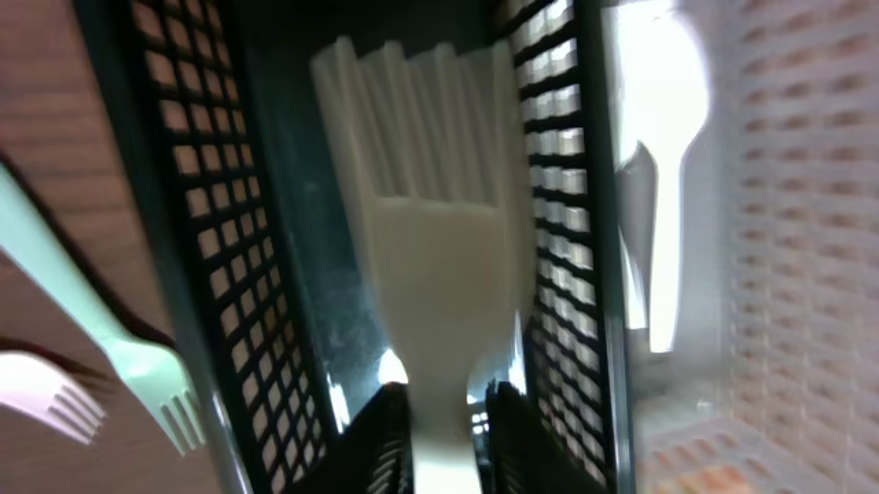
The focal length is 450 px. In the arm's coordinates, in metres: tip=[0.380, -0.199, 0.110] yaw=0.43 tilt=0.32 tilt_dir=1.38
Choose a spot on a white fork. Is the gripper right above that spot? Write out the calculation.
White fork: at (41, 391)
Where the gripper would land: (391, 271)
Error right in the picture ~ -0.155 m
Error up in the picture ~ -0.049 m
Picture right, in the arm's axes = (cos(yaw), sin(yaw)) = (cos(0.43), sin(0.43)) = (0.909, 0.417)
Picture up, in the arm's axes = (-sin(yaw), cos(yaw)) = (-0.417, 0.909)
Move = error right * picture right + error up * picture up = -0.155 * (0.909, 0.417) + (-0.049) * (-0.417, 0.909) = (-0.120, -0.109) m
New position = tip + move = (0.380, -0.199) + (-0.120, -0.109) = (0.260, -0.308) m
Length of the move = sqrt((-0.120)**2 + (-0.109)**2) = 0.162 m
Lined up (within 0.02 m)? 0.162 >= 0.02, so no
